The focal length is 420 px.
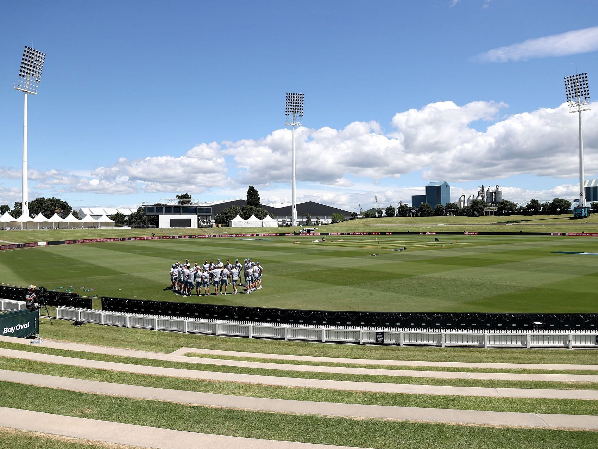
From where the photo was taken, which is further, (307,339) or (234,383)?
(307,339)

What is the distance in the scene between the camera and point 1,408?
27.2ft

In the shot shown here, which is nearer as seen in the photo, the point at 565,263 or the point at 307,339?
the point at 307,339

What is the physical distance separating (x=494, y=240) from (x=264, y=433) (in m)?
81.1

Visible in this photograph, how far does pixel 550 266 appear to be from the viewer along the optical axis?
130ft

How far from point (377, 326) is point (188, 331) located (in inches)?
321

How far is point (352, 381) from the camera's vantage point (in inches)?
429

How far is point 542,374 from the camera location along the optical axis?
1196 centimetres

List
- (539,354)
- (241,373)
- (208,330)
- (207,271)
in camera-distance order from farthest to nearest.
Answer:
(207,271) → (208,330) → (539,354) → (241,373)

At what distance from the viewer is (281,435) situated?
25.1 feet

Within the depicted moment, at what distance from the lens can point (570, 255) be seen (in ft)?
161

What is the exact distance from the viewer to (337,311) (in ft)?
56.9

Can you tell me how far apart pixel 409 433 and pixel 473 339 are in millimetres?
9558

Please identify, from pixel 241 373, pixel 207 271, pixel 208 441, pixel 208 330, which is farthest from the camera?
pixel 207 271

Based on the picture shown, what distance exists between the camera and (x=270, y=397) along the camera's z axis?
9515 millimetres

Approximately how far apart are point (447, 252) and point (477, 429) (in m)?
48.8

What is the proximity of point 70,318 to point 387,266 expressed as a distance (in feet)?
92.4

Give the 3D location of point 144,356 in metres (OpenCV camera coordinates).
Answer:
(-4.94, 4.21, 13.17)

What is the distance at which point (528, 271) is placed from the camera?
36432mm

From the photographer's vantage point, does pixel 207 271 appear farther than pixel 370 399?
Yes

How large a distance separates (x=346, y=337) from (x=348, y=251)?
4146 centimetres

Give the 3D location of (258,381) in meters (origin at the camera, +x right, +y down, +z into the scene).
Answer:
(-1.04, 4.00, 10.61)

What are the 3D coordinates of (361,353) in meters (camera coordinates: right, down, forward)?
(2.25, 4.66, 15.12)
